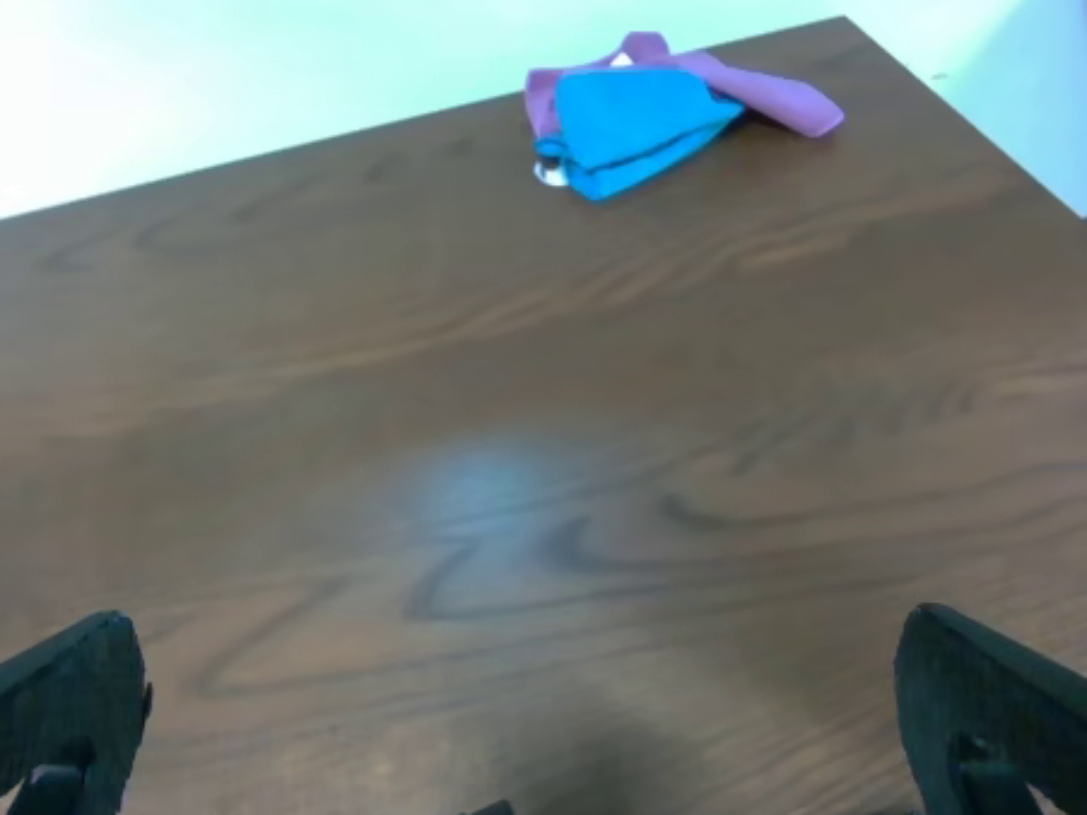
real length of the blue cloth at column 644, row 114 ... 15 cm.
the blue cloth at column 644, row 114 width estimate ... 10 cm.
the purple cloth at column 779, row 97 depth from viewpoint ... 71 cm.
